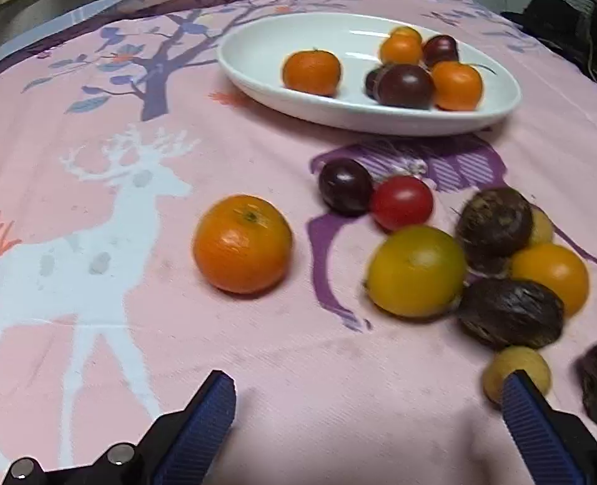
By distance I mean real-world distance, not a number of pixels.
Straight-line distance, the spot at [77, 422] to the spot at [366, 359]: 0.12 m.
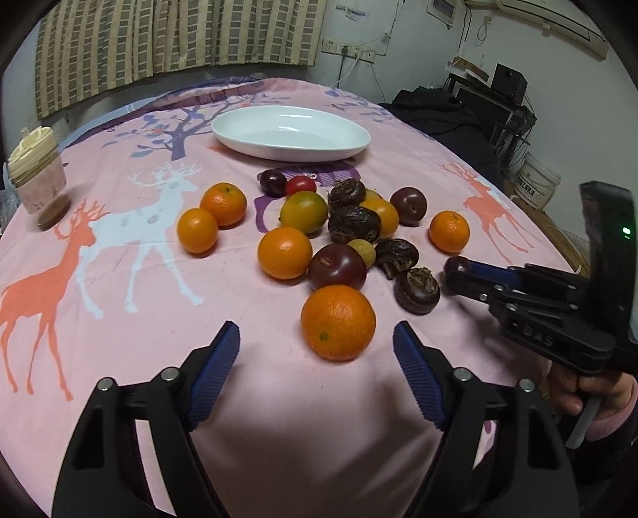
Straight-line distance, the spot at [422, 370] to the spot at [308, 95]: 0.80 m.
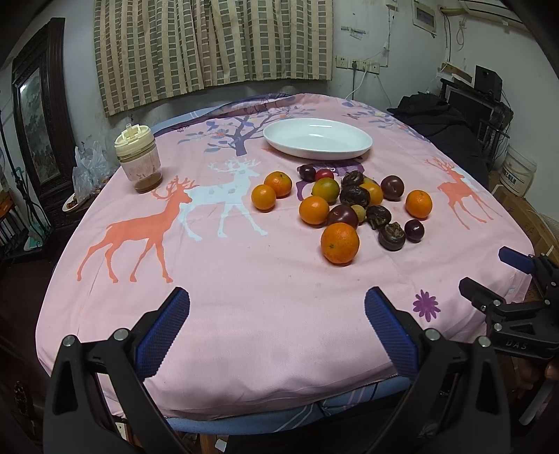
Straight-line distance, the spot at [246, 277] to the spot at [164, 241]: 0.13 m.
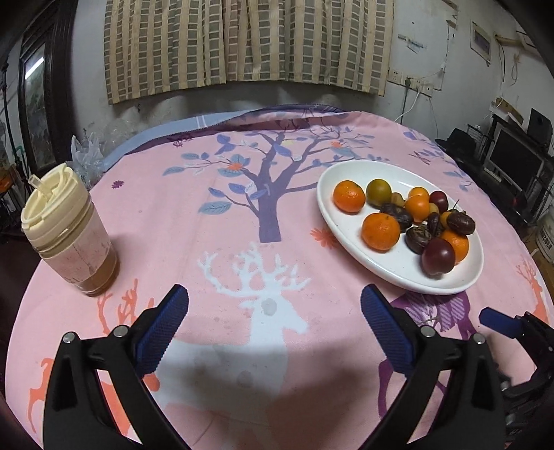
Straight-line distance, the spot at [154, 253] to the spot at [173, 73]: 0.93 m.
